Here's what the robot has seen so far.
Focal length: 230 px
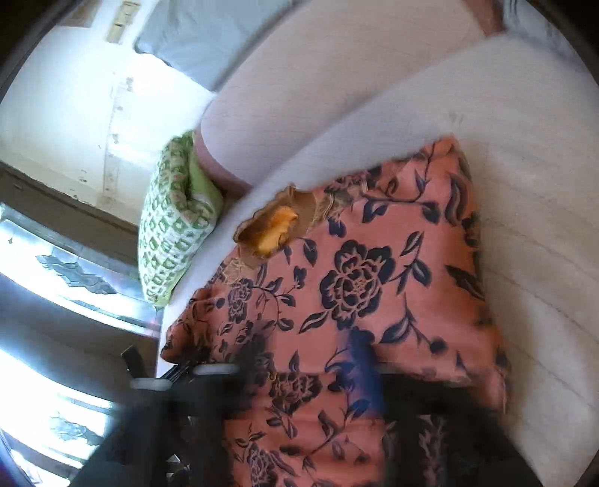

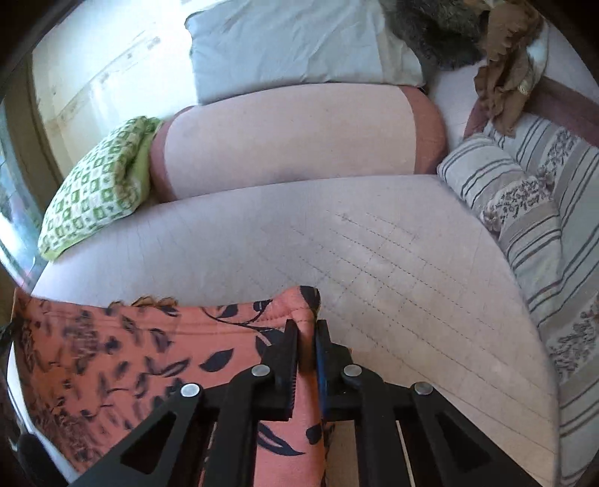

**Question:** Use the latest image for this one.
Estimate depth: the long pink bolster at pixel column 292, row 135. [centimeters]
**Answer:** 49.4cm

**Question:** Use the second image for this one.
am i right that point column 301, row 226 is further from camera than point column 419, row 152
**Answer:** No

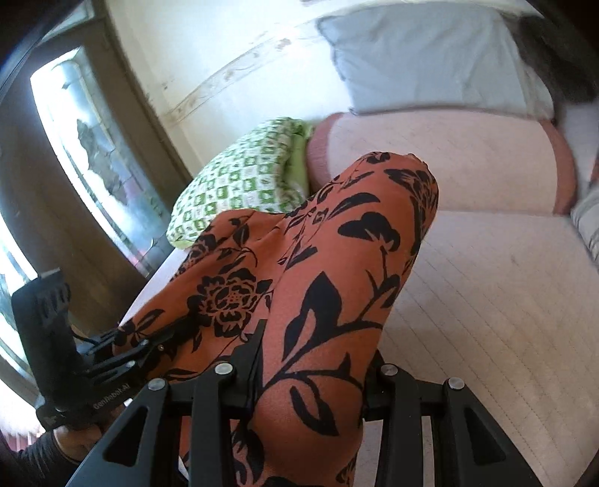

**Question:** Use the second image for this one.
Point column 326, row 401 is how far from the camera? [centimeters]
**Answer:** 6.6cm

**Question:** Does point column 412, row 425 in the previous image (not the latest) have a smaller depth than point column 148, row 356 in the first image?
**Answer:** Yes

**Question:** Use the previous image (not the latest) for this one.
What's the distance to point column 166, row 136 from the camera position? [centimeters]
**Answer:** 51.0cm

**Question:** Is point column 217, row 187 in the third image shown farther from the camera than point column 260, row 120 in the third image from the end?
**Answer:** Yes

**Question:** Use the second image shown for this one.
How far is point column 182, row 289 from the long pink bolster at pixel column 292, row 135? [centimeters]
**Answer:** 41.8cm

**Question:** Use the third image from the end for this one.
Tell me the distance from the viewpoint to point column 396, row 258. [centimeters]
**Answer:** 15.0cm

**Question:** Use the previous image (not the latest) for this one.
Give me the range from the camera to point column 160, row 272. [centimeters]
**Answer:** 35.4cm

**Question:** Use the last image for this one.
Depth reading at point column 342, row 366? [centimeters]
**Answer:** 7.0cm

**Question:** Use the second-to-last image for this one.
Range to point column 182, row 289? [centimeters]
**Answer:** 32.2cm

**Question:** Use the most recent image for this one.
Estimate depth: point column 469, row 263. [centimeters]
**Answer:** 33.2cm

